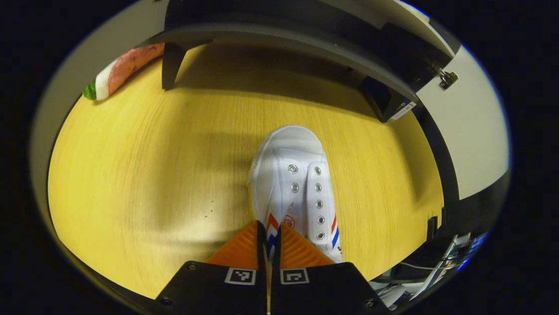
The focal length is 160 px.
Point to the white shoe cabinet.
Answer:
[299,31]

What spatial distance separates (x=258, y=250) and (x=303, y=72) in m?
0.374

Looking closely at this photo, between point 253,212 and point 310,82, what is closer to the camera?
point 253,212

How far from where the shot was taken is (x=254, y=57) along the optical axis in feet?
0.992

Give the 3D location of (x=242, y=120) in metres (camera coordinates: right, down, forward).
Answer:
(-0.051, -0.059, 0.213)

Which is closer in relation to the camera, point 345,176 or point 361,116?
point 345,176

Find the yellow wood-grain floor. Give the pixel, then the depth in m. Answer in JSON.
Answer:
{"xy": [149, 177], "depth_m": 0.144}

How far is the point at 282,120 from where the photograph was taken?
23.2 cm

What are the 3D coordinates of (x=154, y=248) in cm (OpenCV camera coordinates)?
(-13.8, 11.6, 11.0)

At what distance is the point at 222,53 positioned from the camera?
286 millimetres

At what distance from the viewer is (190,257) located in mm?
121

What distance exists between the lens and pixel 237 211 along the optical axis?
0.526ft

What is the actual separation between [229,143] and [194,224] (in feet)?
0.385

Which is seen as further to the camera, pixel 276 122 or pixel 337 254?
pixel 276 122

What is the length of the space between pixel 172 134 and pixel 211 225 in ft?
0.457

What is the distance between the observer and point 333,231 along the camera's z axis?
134mm

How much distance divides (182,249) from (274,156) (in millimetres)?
153

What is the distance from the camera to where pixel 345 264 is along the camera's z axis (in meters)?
0.068

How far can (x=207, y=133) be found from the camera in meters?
0.190
